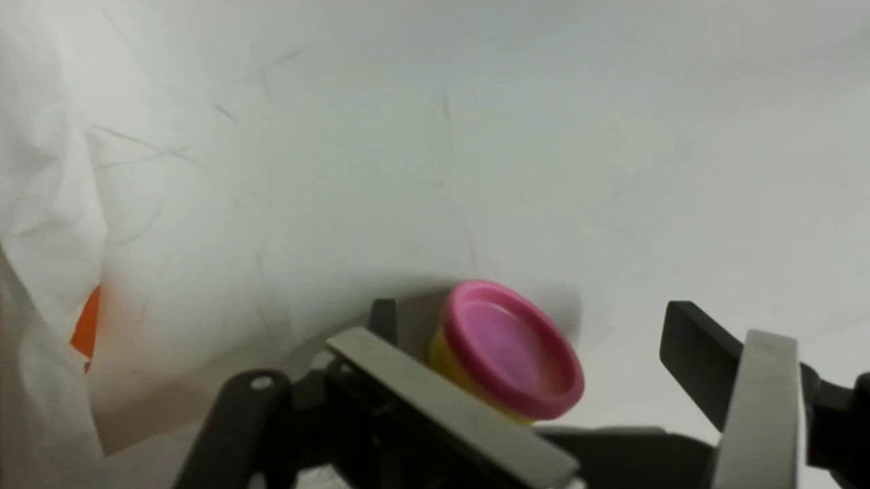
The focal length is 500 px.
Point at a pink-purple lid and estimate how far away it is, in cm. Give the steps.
Location: (512, 349)
Endpoints: (452, 290), (569, 407)
Size in the image = sqrt((569 - 452)^2 + (407 - 290)^2) = 165 px
Real size: about 5.4 cm
Depth = focal length * real size / size in the image = 500 * 5.4 / 165 = 16.4 cm
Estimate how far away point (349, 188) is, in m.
0.191
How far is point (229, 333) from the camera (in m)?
0.218
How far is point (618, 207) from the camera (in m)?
0.180
